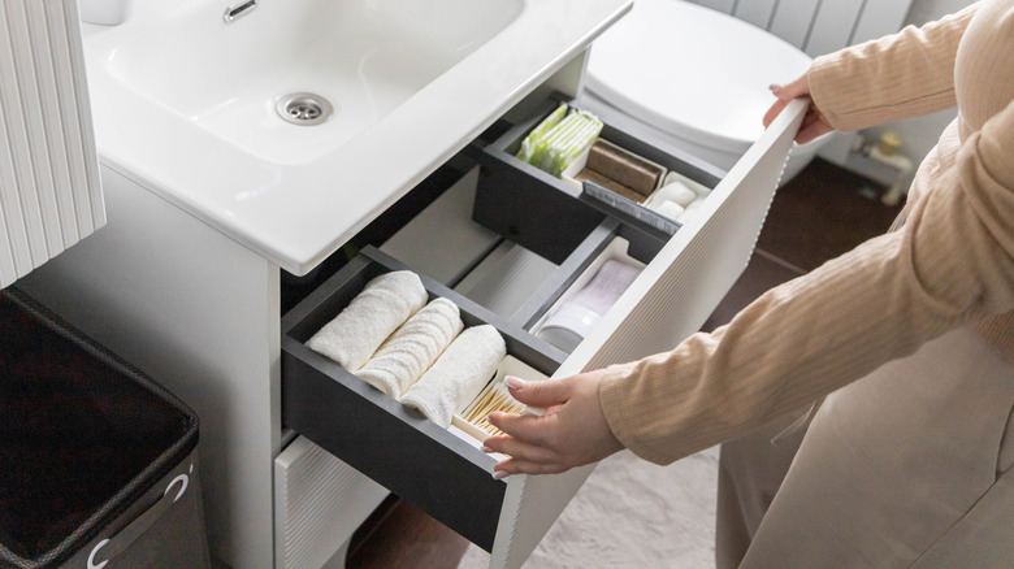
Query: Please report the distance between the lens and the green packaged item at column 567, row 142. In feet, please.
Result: 6.1 ft
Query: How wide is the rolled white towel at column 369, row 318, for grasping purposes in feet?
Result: 0.2 ft
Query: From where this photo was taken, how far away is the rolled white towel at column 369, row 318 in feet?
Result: 5.2 ft
